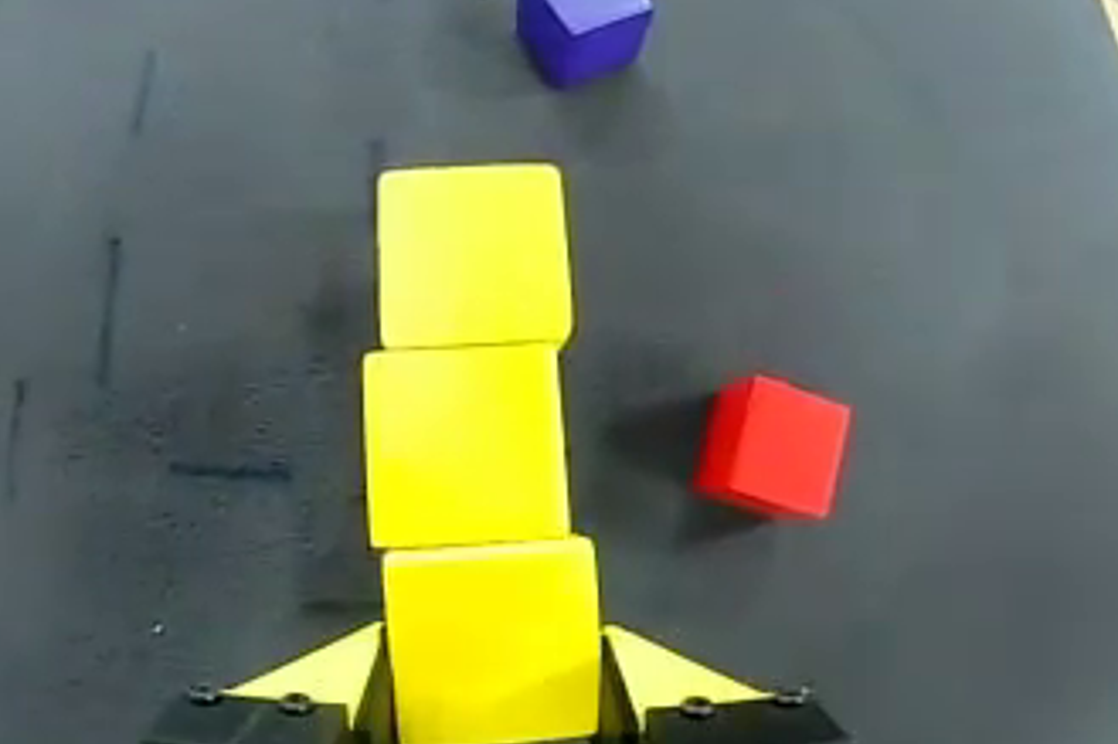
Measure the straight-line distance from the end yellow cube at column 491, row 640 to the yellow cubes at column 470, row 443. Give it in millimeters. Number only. 29
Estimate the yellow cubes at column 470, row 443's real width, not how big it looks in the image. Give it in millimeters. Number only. 29
